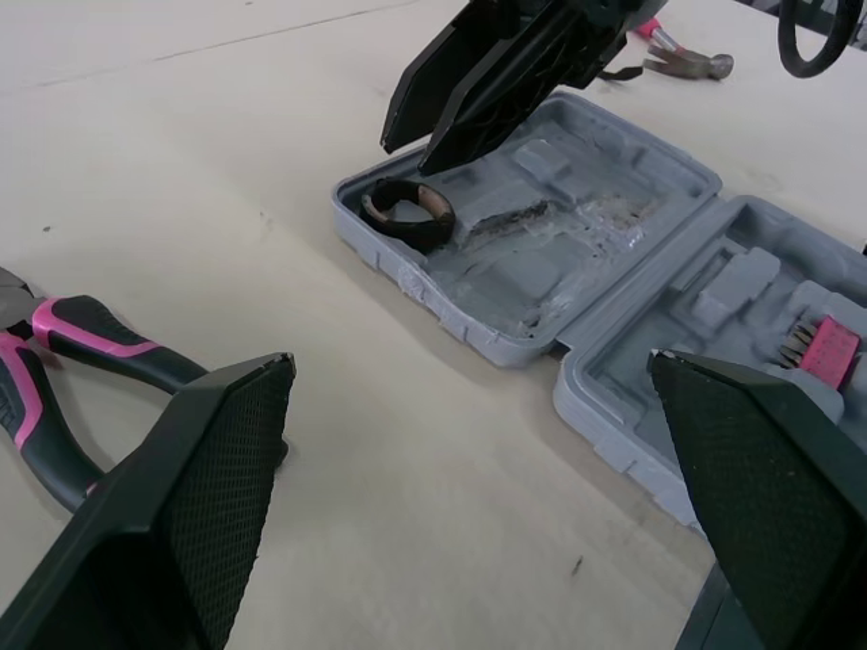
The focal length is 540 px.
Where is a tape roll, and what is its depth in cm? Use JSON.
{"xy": [409, 228], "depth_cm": 23.7}
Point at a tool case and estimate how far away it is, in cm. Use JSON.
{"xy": [568, 237], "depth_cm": 26.7}
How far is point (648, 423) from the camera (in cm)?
19.6
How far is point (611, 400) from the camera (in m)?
0.184
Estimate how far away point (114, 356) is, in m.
0.187
